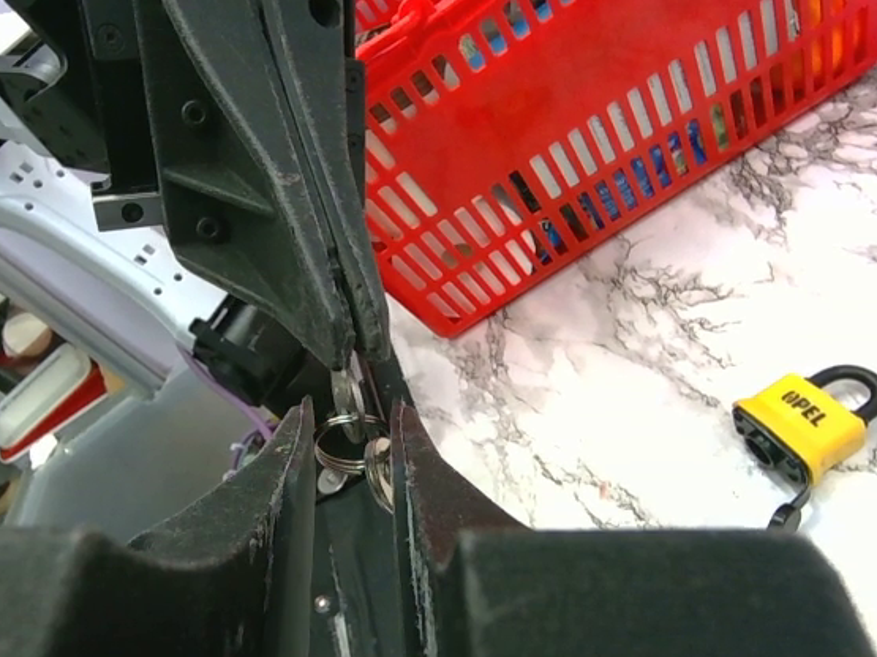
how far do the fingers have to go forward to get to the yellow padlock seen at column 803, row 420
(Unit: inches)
Approximately 3.1 inches

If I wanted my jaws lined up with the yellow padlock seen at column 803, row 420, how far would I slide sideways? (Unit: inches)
Right by 8.2 inches

